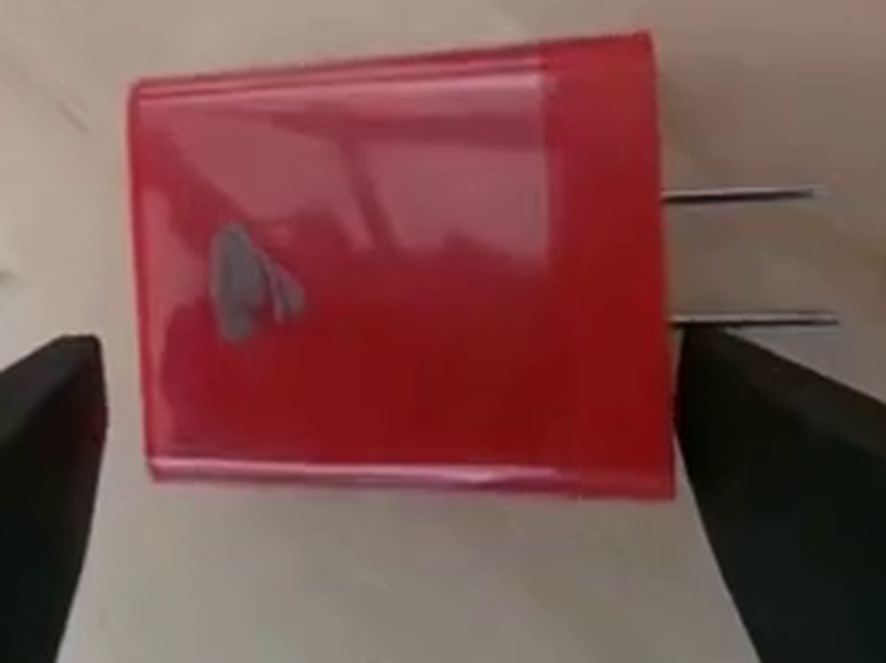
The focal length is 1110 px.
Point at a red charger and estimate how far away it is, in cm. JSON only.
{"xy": [388, 264], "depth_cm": 10.8}
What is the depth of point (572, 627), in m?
0.130
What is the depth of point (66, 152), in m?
0.150
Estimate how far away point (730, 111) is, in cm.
12.4
